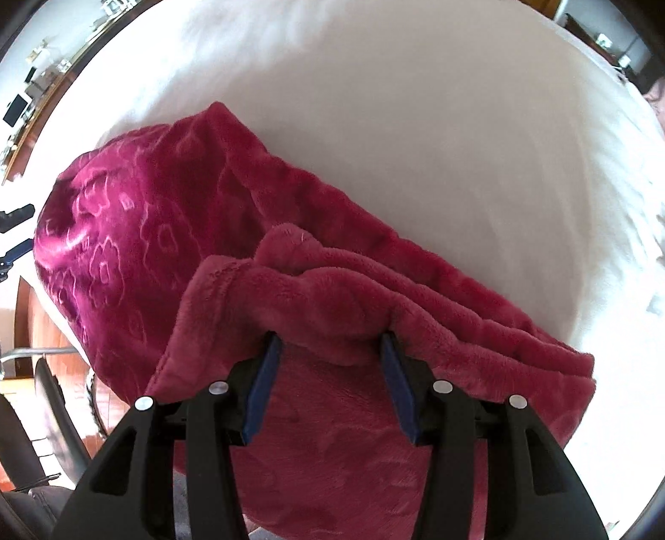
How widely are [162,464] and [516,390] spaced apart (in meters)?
0.179

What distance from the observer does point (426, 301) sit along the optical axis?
14.0cm

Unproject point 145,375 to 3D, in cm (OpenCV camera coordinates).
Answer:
(-16.3, 9.2, 17.2)

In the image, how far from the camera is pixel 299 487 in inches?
5.19

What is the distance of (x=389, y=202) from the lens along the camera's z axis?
0.184 meters

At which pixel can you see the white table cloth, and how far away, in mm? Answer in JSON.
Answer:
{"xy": [459, 143], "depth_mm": 184}

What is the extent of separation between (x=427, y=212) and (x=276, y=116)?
0.158 m

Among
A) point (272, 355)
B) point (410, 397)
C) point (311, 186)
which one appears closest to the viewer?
point (410, 397)

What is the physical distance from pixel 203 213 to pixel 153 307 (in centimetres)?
9.3

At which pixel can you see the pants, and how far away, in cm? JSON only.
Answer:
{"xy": [131, 232], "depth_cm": 18.7}

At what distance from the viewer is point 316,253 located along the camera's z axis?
138 millimetres

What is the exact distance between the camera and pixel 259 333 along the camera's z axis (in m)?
0.128

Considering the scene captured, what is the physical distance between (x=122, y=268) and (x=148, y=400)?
190 mm

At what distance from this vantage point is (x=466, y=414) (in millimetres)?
63

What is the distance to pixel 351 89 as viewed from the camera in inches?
7.93

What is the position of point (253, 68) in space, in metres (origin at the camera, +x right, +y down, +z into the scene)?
(-0.087, -0.228, 0.221)

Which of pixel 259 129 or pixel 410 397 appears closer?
pixel 410 397

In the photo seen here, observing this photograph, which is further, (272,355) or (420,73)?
(420,73)

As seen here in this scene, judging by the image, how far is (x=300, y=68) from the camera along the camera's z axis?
0.695 feet
